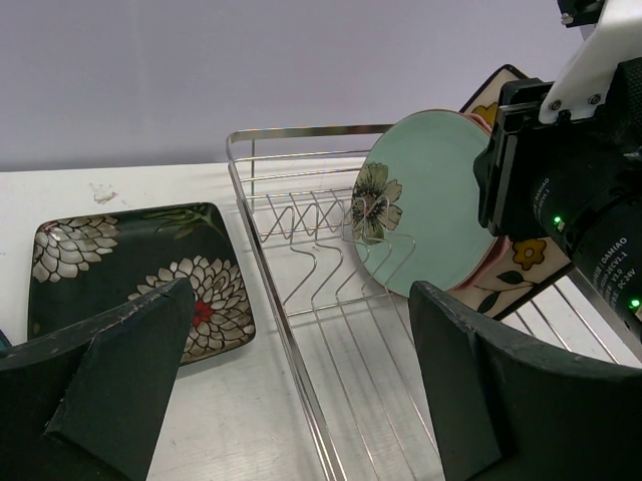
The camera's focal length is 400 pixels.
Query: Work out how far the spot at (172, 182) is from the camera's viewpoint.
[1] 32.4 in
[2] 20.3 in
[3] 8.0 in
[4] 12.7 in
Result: [2] 20.3 in
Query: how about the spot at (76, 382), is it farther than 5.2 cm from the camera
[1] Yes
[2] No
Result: [1] Yes
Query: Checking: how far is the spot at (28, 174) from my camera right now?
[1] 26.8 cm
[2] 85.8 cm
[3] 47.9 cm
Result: [3] 47.9 cm
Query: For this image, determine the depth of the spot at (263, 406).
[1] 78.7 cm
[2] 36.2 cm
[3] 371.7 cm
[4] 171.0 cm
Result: [2] 36.2 cm
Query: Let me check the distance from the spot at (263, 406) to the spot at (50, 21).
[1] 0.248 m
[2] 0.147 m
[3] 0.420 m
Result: [3] 0.420 m
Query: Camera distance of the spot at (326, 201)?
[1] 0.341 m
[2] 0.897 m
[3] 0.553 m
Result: [3] 0.553 m
